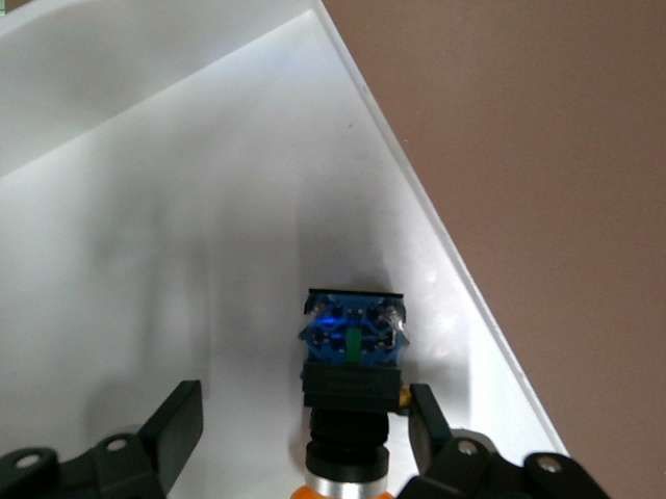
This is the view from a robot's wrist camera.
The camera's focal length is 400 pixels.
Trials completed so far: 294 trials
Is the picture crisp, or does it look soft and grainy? It looks somewhat soft and grainy, with dim, uneven light.
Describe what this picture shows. A black two-fingered gripper and a blue and black device with an orange and silver part below it are seen over a smooth white tray-like surface, with a plain brown surface to the right.
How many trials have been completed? 294 trials
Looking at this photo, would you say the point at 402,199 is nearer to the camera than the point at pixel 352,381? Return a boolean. False
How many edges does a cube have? A cube has 12 edges.
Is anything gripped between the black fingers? It isn't clear that anything is gripped, though a blue and black device sits between the fingers, close to the right one.
